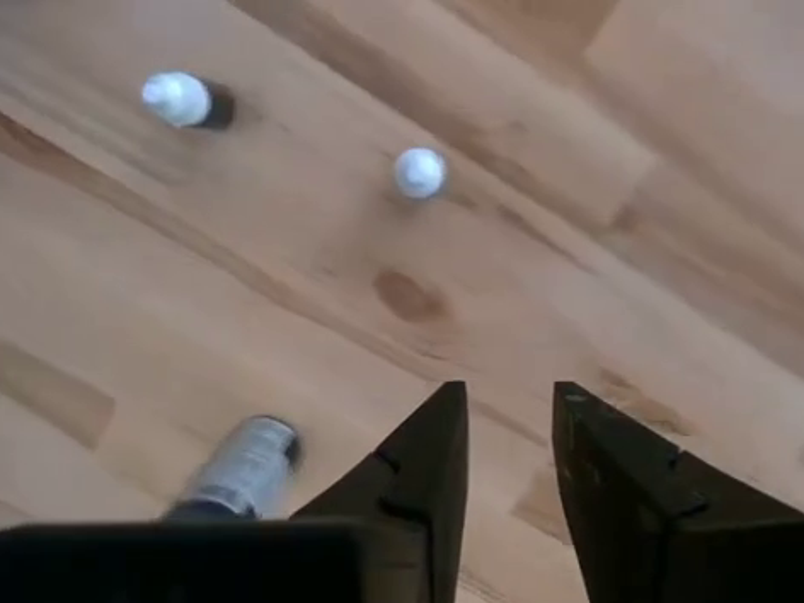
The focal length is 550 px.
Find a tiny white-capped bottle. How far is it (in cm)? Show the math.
Pixel: (189, 101)
Edges: (186, 127), (189, 74)
Size in the image = sqrt((189 - 186)^2 + (127 - 74)^2) = 53 px
Real size ≈ 1.9 cm
Distance from the camera = focal length * real size / size in the image = 550 * 1.9 / 53 = 19.7 cm
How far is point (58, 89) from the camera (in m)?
0.225
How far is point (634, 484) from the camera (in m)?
0.066
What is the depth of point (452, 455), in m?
0.077
